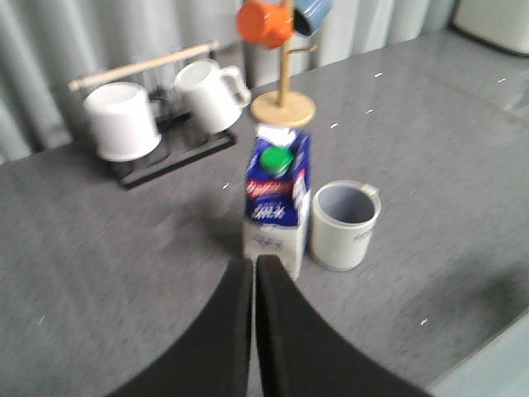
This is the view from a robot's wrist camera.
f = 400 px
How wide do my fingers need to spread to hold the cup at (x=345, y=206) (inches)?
Roughly 3.1in.

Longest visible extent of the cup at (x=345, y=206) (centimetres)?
Probably 12.1cm.

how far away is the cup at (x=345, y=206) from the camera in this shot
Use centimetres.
It's about 56.8cm away.

